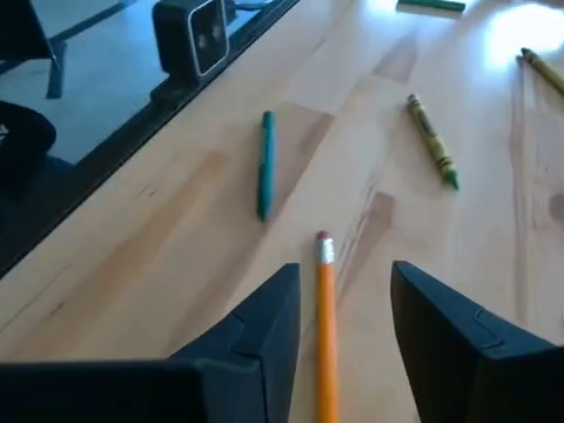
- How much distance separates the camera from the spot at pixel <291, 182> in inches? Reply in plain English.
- Approximately 8.6 inches.
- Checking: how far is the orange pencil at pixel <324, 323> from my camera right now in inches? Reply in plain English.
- Around 6.3 inches.
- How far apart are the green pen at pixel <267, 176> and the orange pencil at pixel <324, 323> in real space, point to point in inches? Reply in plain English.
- My estimate is 3.5 inches.
